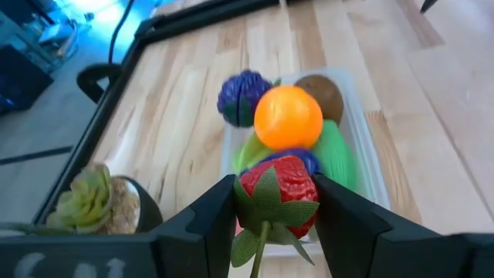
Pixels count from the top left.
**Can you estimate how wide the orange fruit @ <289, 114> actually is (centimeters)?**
About 5 cm.

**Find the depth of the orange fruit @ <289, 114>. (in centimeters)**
About 18 cm.

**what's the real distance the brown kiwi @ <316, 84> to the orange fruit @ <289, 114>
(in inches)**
About 2 in.

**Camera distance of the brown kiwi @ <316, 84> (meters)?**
About 0.22 m.

